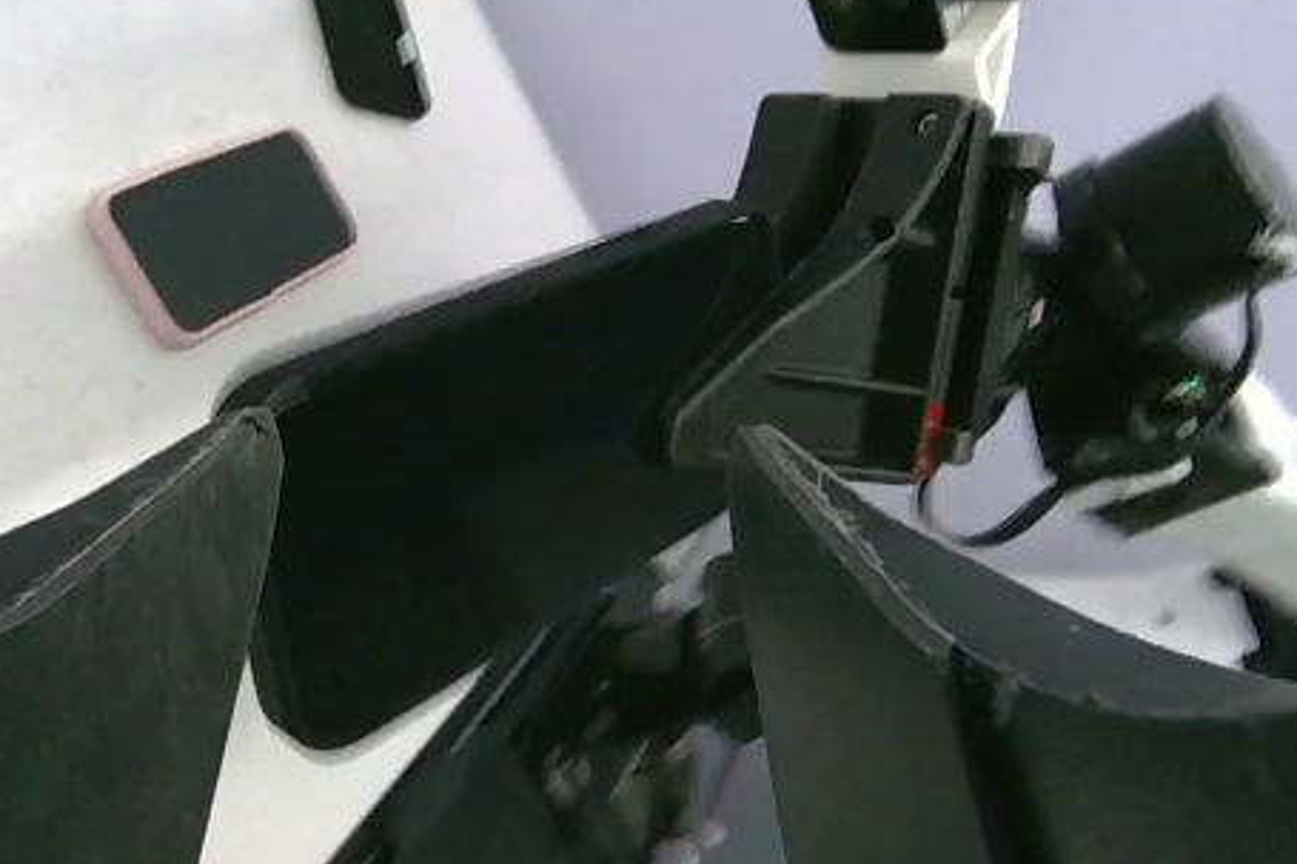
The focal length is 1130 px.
**Depth reading at the phone at [209, 232] (mm)? Digits only.**
512

**Would the phone at [209, 232] make it through a 56 mm-wide passage?**
no

